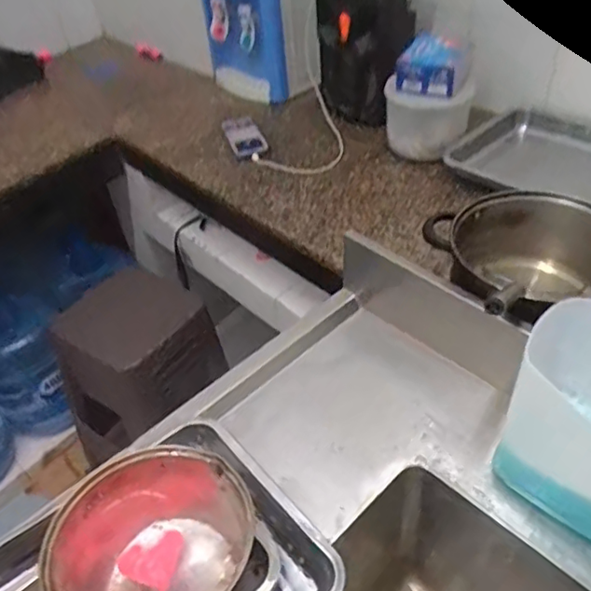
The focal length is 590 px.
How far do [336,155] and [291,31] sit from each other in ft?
0.998

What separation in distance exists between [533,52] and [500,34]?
0.074 meters

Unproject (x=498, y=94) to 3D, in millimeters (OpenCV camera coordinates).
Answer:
(413, -410, 1196)

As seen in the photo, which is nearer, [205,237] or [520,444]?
[520,444]

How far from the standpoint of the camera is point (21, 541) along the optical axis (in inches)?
25.30

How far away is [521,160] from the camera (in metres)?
1.168

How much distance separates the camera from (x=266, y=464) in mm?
726

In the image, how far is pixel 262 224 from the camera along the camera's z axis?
1052 mm

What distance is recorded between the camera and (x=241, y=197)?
1106 millimetres

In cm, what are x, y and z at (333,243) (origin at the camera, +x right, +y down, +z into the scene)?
(6.4, -8.7, 99.1)

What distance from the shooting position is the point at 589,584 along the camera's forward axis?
0.616 m

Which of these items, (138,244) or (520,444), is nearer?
(520,444)

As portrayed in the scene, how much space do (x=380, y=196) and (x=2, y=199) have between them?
0.896m

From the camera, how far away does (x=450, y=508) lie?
28.25 inches

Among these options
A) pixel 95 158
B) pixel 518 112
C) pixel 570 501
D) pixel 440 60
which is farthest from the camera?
pixel 95 158

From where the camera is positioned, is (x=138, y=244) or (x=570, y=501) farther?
(x=138, y=244)

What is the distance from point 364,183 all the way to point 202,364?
23.01 inches

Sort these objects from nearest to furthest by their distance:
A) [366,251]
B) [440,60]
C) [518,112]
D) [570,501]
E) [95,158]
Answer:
[570,501] → [366,251] → [440,60] → [518,112] → [95,158]

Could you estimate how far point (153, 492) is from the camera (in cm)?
64.4

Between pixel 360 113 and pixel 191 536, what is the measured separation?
3.023 feet

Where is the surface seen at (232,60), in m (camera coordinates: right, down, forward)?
(-0.143, -0.536, 1.335)

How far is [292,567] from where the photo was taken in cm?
62.8

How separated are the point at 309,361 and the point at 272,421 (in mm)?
107
